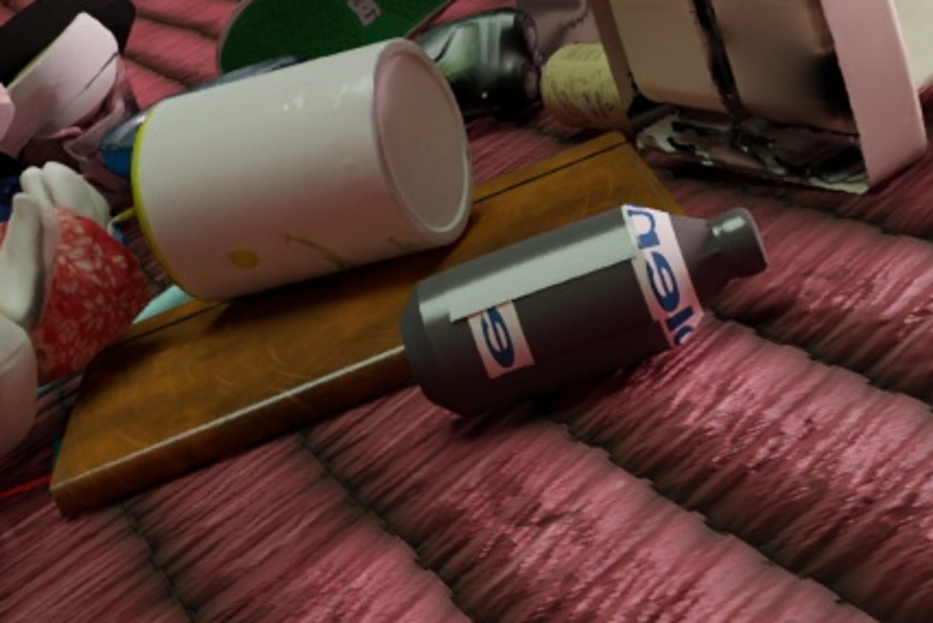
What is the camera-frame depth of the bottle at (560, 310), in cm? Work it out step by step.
Edges: (408, 363), (759, 235)
True size across the view: about 11.3 cm
Apparent size = sqrt((759 - 408)^2 + (363 - 235)^2) = 374 px
Focal length: about 2000 px
Depth = focal length * true size / apparent size = 2000 * 11.3 / 374 = 60.4 cm
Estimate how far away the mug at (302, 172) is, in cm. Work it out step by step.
Edges: (137, 212), (467, 131)
True size across the view: about 13.0 cm
Apparent size = sqrt((467 - 137)^2 + (212 - 131)^2) = 340 px
Depth = focal length * true size / apparent size = 2000 * 13.0 / 340 = 76.5 cm
